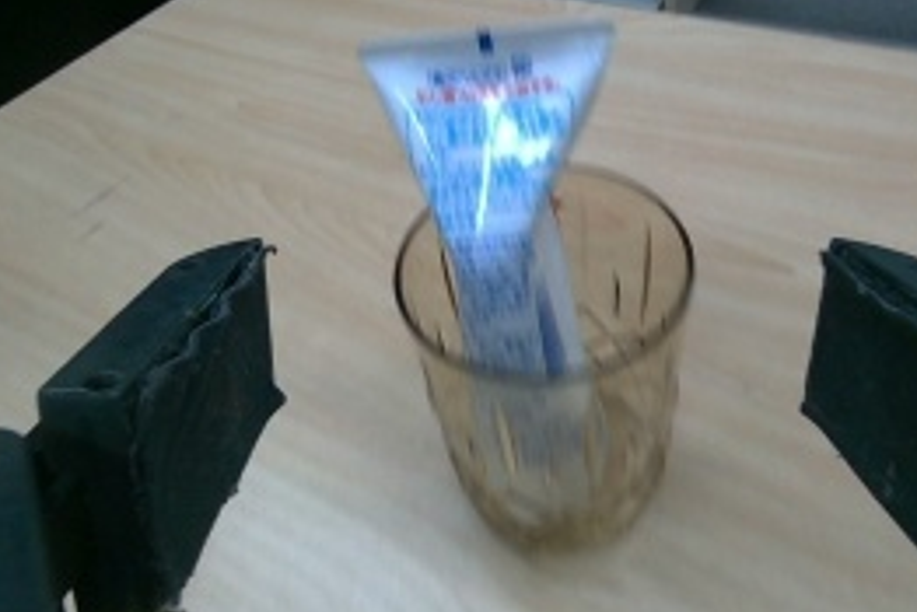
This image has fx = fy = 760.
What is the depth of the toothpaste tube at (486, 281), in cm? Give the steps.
True size ≈ 11.2 cm
Edge pixels: (486, 29), (486, 449)
Apparent size = 449 - 29 = 420 px
Depth = focal length · true size / apparent size = 760 · 11.2 / 420 = 20.3 cm
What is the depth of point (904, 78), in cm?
39.5
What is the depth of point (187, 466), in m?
0.073
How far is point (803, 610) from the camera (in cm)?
21.9
